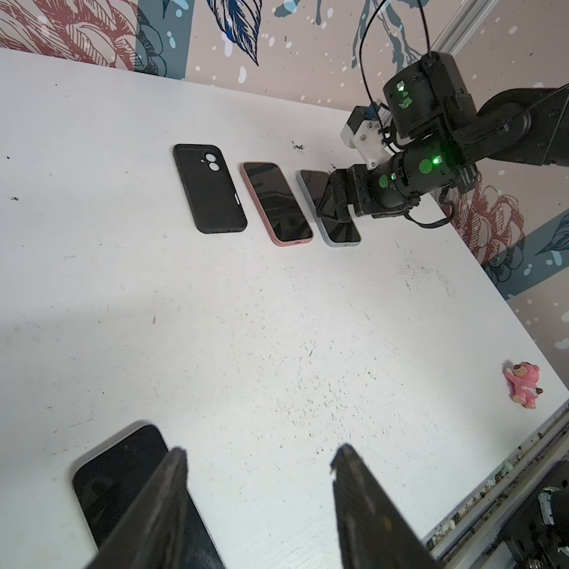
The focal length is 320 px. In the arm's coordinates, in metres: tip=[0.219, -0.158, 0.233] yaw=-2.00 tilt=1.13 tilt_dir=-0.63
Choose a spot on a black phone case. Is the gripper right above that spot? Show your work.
Black phone case: at (210, 188)
Spot straight below the gripper: (149, 503)
Gap right in the image ≈ 0.016 m
Gap up in the image ≈ 0.353 m
Image right, in the arm's axes = (cos(yaw), sin(yaw)) = (cos(-2.00), sin(-2.00)) = (-0.416, -0.909)
Image up, in the arm's axes = (-sin(yaw), cos(yaw)) = (0.909, -0.416)
Move = gap right × image right + gap up × image up = 0.016 × (-0.416, -0.909) + 0.353 × (0.909, -0.416) = (0.314, -0.161) m
Goal = tip + move = (0.219, -0.158) + (0.314, -0.161) = (0.533, -0.319) m
Distance to move = √(0.314² + (-0.161)²) = 0.353 m
Lined up (within 0.02 m)? 0.353 ≥ 0.02, so no
